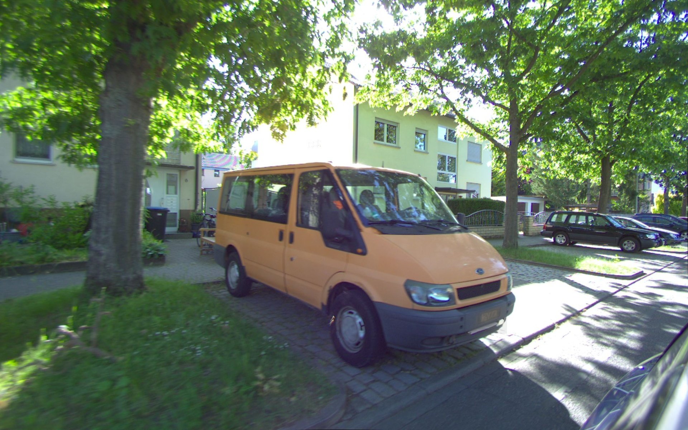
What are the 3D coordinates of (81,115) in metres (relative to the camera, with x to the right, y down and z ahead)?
(-3.64, -1.30, 5.02)

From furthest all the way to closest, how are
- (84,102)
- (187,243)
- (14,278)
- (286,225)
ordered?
(187,243), (14,278), (84,102), (286,225)

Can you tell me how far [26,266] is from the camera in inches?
245

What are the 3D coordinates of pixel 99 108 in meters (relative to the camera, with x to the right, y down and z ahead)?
(-2.91, -1.20, 4.30)

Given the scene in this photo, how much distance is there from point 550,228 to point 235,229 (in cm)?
1620

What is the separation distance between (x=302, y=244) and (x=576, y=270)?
8524mm

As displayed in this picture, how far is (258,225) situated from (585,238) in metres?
16.2

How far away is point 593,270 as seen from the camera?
9.18 meters

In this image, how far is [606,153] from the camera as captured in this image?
16.2m

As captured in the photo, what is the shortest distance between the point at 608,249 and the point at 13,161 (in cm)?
2093

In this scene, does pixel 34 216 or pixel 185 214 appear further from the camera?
pixel 185 214

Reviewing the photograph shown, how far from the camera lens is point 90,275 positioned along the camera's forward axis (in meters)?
4.17

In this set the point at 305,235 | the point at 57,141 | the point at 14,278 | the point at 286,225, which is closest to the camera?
the point at 305,235

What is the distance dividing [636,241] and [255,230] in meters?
16.3

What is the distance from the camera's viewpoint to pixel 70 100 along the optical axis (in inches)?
192

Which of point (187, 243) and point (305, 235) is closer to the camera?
point (305, 235)

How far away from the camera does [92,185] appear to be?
432 inches

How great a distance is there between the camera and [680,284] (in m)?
7.78

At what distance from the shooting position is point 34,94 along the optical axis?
492 centimetres

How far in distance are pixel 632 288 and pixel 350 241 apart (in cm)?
738

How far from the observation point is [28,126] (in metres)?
5.18

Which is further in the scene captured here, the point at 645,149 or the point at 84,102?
the point at 645,149

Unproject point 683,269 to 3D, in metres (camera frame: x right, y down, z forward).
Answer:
(9.86, 1.61, 10.18)
